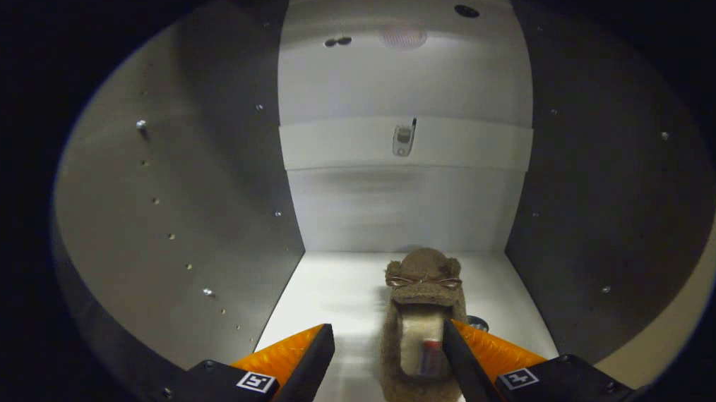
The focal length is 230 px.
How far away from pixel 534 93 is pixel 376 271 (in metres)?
0.353

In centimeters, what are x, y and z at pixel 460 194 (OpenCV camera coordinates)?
(13.5, -1.3, 28.7)

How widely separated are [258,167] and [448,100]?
0.240 meters

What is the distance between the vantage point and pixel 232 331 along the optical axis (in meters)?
0.168

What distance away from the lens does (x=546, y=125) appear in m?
0.189

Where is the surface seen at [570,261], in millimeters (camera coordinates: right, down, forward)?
(207, 60, 147)

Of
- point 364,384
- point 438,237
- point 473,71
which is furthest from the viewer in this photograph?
point 438,237

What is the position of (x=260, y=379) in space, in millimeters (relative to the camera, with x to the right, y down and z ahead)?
(-45, 80, 60)

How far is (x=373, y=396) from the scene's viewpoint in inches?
5.07

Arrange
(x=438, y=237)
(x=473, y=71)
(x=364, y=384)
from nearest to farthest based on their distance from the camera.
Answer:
1. (x=364, y=384)
2. (x=473, y=71)
3. (x=438, y=237)

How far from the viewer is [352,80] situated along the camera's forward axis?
0.826 feet

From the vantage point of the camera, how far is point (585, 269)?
0.123 m

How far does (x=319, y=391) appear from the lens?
0.137 m

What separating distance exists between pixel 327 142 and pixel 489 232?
272 mm

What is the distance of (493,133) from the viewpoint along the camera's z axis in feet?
0.802

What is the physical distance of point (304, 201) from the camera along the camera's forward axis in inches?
13.12

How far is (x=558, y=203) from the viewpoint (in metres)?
0.180

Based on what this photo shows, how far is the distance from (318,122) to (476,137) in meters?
0.197

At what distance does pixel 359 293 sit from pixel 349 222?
11.8cm

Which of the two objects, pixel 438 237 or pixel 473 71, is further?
pixel 438 237

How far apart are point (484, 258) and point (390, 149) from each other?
8.86 inches

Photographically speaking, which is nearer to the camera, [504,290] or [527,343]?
[527,343]

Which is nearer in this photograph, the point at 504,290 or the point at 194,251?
the point at 194,251
